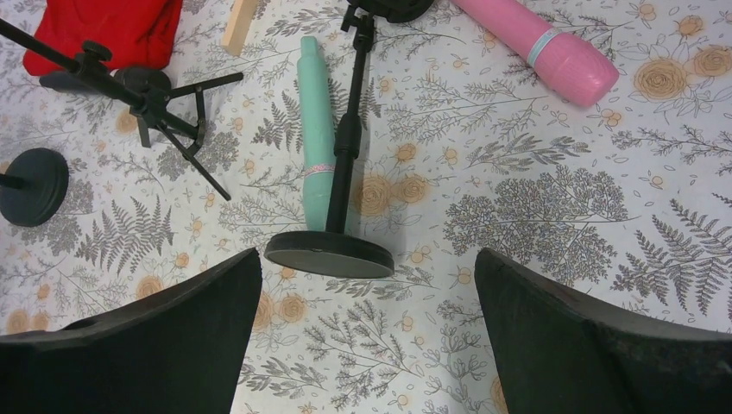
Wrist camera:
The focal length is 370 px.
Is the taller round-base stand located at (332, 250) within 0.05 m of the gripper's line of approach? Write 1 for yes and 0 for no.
0
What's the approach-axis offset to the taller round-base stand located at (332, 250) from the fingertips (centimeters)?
6.9 cm
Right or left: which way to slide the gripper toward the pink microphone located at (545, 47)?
Right
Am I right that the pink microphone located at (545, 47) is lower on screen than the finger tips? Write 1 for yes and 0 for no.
0
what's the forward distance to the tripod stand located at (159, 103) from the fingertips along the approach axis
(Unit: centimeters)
24.5 cm
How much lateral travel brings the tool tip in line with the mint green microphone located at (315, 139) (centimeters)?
5.4 cm to the left
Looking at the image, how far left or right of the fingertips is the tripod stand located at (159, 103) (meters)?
0.215 m to the left
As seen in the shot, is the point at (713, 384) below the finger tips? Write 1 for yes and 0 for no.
1
